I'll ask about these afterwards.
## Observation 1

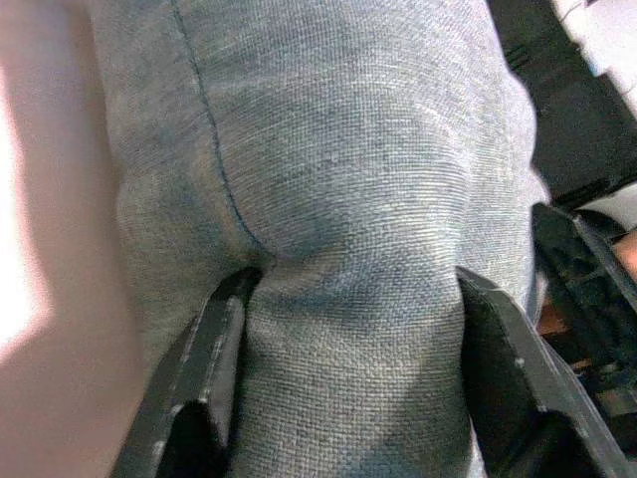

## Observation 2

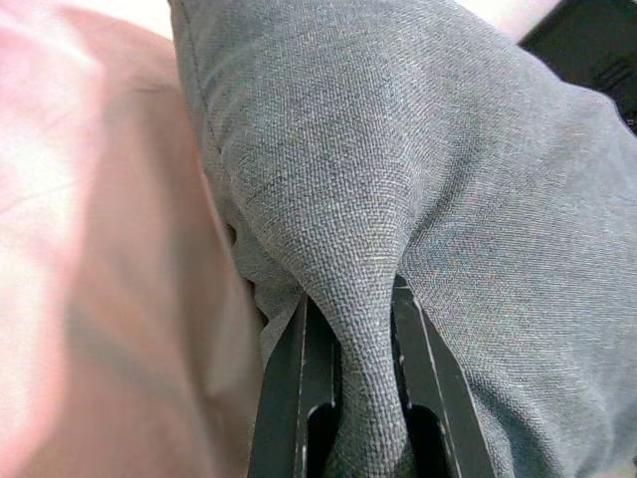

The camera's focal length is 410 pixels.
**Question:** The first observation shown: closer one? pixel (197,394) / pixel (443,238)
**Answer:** pixel (197,394)

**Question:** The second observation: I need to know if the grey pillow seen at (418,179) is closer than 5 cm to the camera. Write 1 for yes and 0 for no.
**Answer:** 0

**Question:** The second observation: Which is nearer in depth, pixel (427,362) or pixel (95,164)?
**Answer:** pixel (427,362)

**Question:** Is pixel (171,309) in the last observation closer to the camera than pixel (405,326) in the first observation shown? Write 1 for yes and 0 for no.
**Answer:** 0

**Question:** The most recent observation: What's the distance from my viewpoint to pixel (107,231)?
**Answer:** 15.9 cm

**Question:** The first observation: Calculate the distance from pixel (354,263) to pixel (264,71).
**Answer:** 4.6 cm

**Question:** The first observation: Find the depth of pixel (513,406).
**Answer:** 6.9 cm

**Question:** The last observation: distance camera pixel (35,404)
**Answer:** 12.6 cm

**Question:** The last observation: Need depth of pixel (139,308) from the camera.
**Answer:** 15.0 cm

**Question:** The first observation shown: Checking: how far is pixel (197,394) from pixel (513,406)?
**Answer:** 5.3 cm

